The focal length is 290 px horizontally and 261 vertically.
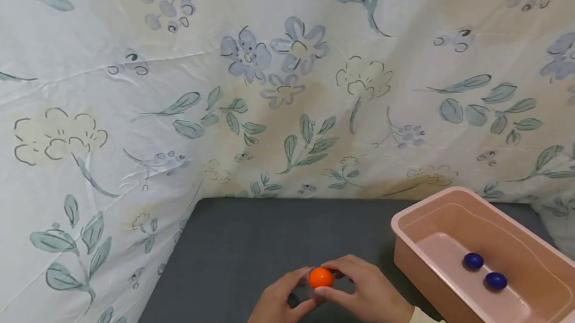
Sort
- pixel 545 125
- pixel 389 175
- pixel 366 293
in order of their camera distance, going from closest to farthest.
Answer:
1. pixel 366 293
2. pixel 545 125
3. pixel 389 175

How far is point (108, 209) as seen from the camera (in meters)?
0.565

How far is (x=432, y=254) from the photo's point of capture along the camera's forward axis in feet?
2.234

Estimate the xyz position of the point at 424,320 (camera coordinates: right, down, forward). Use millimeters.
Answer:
(186, 240, 353)

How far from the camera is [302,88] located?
596 mm

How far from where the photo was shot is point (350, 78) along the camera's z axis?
0.547 meters

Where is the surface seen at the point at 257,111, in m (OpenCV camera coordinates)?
(-0.062, -0.118, 0.627)

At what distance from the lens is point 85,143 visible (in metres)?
0.512

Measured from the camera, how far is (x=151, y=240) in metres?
0.718

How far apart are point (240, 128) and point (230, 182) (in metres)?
0.237

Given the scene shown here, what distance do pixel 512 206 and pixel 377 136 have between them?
517 millimetres

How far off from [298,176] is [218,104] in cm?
29.1

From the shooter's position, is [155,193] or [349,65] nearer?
[349,65]

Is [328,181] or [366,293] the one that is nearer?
[366,293]

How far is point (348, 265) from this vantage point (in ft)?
1.407

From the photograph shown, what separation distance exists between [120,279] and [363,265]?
20.37 inches

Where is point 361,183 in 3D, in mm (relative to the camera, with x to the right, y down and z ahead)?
(210, 68, 788)

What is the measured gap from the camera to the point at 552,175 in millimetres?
636

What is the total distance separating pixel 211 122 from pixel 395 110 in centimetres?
40.2

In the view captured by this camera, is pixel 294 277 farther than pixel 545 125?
No

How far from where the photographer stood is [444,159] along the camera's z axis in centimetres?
67.3

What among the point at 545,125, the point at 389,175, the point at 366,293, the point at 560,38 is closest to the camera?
the point at 366,293

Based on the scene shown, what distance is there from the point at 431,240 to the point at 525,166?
308mm
